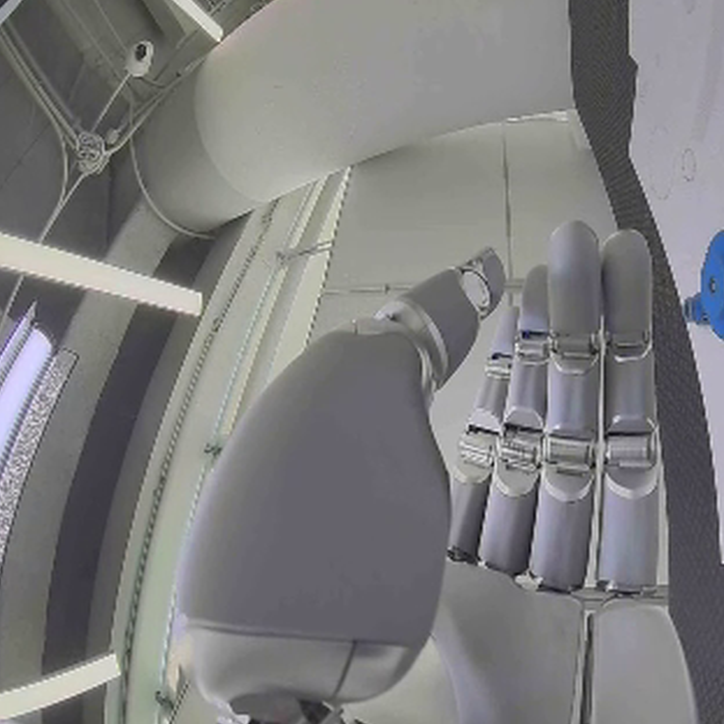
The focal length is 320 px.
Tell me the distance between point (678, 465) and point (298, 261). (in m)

About 2.030 m

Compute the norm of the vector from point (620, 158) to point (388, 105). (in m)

About 1.010 m

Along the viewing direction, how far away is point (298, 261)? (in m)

About 2.003 m

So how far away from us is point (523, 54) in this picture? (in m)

About 0.790 m

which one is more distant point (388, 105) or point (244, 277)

Point (244, 277)

